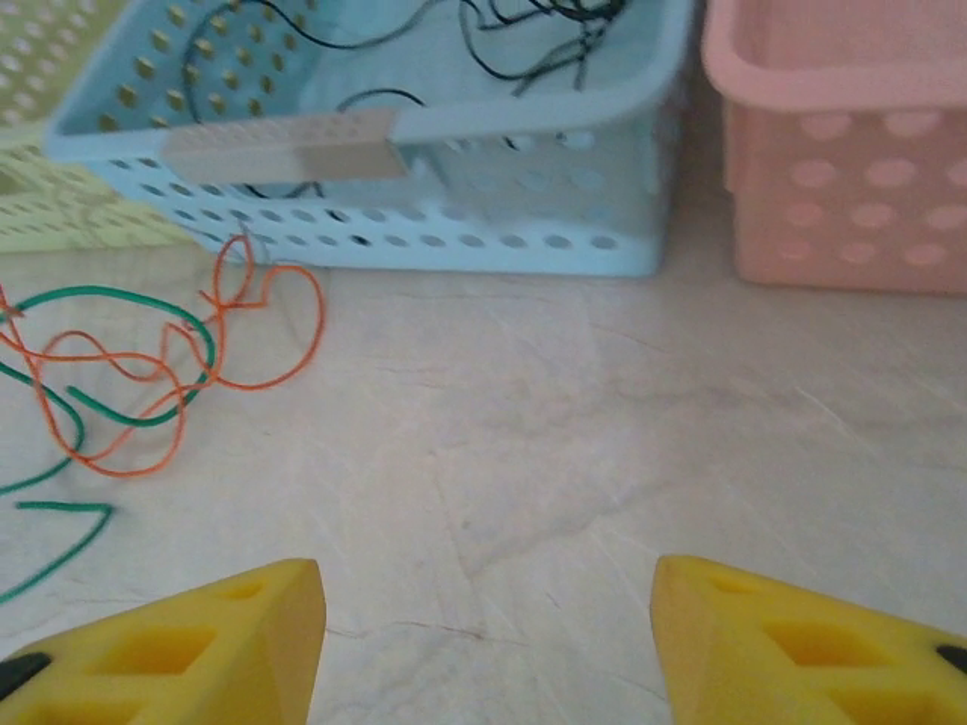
[request] Suppose the photo fades out column by column, beginning on the left. Is the pink basket seen at (843,91) gone before the middle of the picture?
[reply] no
[request] If the camera swivels sideways, in which direction, left or right, is the yellow basket seen at (55,204) lost before it is ever centred?
[reply] right
